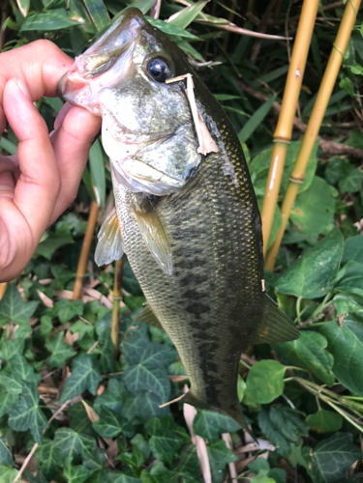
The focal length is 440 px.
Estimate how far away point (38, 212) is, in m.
0.25
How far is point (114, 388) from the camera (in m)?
0.41
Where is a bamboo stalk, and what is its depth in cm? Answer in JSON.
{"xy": [116, 303], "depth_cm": 40.0}
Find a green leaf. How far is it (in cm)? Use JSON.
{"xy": [314, 269], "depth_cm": 35.2}
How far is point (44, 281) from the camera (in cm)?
50.7
